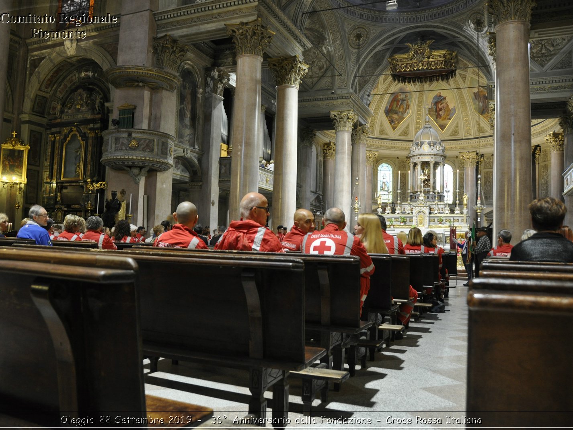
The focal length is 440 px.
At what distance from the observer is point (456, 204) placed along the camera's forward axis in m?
28.1

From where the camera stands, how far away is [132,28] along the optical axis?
13.6 meters

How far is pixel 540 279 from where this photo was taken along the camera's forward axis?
1.27 meters

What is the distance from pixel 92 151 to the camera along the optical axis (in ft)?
55.7

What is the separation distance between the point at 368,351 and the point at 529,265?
3381mm

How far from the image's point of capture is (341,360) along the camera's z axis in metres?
3.61

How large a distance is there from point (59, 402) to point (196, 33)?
13.4 meters

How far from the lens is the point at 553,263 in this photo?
2.48 meters

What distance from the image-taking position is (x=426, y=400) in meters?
3.42

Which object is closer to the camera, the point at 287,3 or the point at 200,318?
the point at 200,318

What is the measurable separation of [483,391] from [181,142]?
1500cm

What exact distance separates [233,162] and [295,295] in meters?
10.2

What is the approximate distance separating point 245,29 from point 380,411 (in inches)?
452

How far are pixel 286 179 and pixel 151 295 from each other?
39.0 feet

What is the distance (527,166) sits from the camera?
9.42 meters

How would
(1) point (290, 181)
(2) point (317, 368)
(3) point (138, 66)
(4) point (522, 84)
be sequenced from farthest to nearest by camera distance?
(1) point (290, 181) → (3) point (138, 66) → (4) point (522, 84) → (2) point (317, 368)

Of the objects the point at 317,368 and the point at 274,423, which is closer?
the point at 274,423

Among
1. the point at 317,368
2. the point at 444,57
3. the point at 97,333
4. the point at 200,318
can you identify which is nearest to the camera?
the point at 97,333

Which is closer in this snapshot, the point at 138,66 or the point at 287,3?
the point at 138,66

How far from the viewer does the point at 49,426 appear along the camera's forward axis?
4.65ft

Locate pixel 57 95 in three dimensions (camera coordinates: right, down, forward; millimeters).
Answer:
(-9397, -4896, 17835)

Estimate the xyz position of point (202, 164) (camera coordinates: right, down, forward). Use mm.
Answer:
(-3165, -1906, 16544)

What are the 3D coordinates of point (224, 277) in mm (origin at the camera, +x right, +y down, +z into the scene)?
(-342, 341, 2410)
